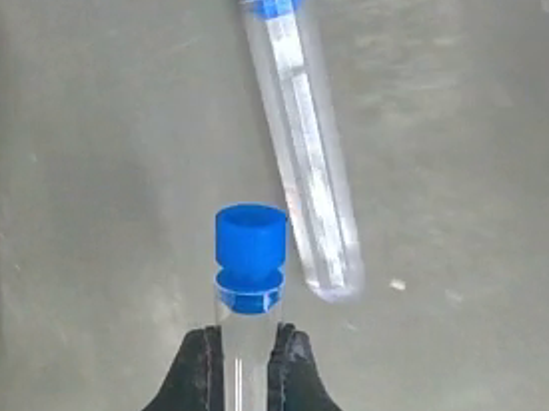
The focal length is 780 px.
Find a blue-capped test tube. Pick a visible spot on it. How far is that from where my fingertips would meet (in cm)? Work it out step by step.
Where the fingertips would meet: at (252, 351), depth ≈ 14.9 cm
Blue-capped test tube: at (280, 28), depth ≈ 17.9 cm
Forward = object depth − fingertip depth = 17.9 − 14.9 = 3.0 cm
Right of the fingertips ≈ 0.7 cm
Down from the fingertips ≈ -7.0 cm
Distance = √(forward² + right² + down²) = √(3.0² + 0.7² + (-7.0)²) = 7.6 cm
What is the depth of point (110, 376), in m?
0.202
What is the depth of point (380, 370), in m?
0.213
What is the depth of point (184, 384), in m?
0.113
